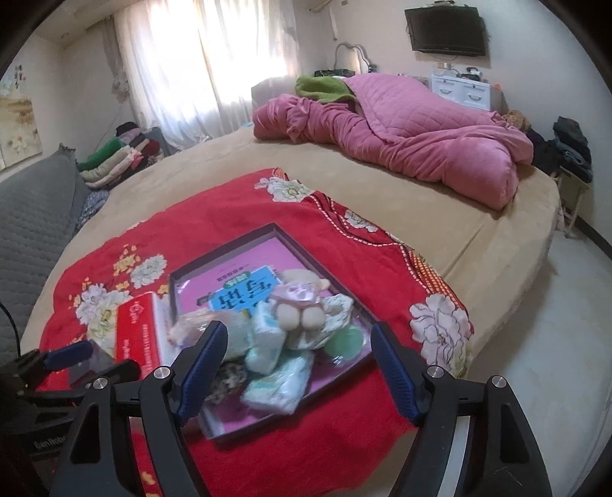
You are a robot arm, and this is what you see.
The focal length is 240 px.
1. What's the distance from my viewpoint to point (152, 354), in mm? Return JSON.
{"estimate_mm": 206}
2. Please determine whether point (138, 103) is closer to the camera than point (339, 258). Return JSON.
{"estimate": false}
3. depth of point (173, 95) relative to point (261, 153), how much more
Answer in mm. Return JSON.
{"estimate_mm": 899}
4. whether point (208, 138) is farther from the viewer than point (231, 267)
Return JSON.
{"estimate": true}
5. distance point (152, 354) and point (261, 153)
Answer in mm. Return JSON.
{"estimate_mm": 948}
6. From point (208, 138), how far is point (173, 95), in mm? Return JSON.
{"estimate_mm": 719}
